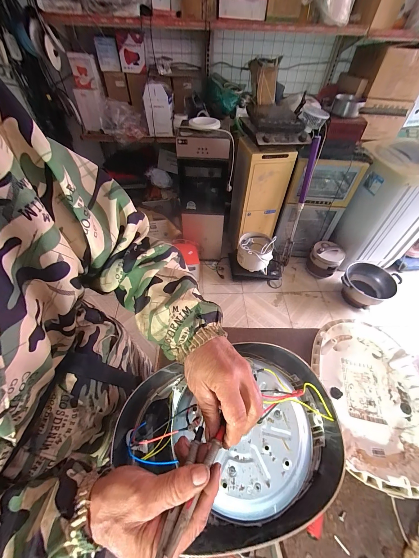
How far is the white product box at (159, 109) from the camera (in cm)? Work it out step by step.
Edge pixels: (156, 81), (157, 137)
True size ≈ 32.9 cm
Size in the image = √((157 - 156)² + (137 - 81)²) = 56 px
Focal length ≈ 230 px
Distance from the camera = focal length · true size / size in the image = 230 · 32.9 / 56 = 135.1 cm
